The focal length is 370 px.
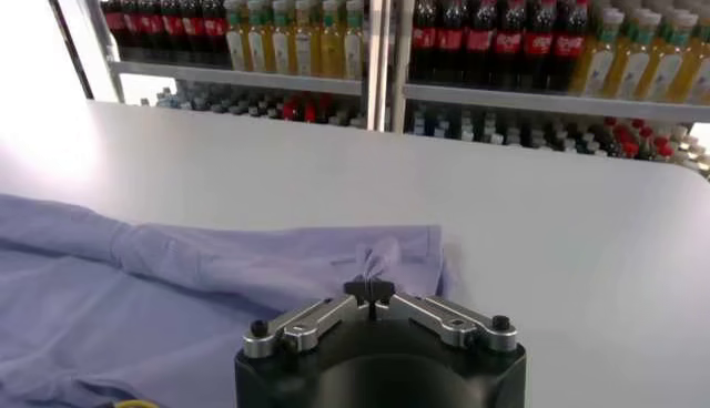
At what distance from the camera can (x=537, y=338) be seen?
260 mm

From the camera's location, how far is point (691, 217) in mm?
379

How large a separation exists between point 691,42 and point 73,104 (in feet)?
4.215

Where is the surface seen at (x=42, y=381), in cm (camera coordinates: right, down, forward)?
(-18.6, 10.2, 21.5)

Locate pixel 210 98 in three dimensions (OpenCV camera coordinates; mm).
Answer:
(-545, -403, 1340)

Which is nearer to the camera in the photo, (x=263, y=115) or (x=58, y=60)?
(x=263, y=115)

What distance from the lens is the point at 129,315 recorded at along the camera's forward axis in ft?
0.884

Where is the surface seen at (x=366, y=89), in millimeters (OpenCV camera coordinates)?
(19, -302, 933)

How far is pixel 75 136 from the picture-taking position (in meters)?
0.528

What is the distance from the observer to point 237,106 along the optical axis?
127.6 centimetres

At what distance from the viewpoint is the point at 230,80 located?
3.721ft

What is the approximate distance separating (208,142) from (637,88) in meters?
0.994

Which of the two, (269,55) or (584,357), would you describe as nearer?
(584,357)

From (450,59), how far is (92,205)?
2.881 feet

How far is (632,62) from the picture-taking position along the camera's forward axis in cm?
86.3

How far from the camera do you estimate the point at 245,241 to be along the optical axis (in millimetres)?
329

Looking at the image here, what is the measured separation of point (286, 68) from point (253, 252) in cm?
90.1

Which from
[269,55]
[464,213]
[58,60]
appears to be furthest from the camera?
[58,60]

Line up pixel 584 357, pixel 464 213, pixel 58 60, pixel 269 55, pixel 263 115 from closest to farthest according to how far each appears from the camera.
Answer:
1. pixel 584 357
2. pixel 464 213
3. pixel 269 55
4. pixel 263 115
5. pixel 58 60

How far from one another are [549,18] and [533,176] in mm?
636

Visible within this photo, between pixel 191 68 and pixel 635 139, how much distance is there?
1.341 metres

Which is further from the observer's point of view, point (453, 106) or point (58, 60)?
point (58, 60)

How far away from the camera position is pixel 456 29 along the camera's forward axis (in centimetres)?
93.0
